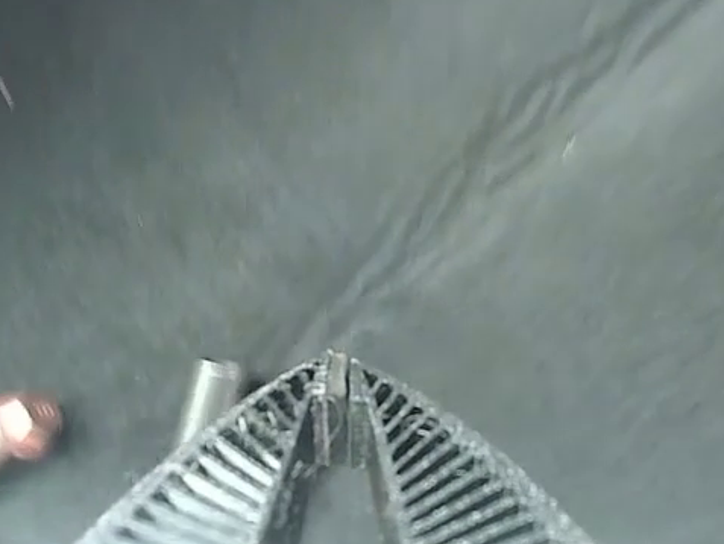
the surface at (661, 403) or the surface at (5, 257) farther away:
surface at (5, 257)
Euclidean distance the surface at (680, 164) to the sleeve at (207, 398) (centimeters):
13.9
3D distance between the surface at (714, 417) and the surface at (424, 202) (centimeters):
9.2
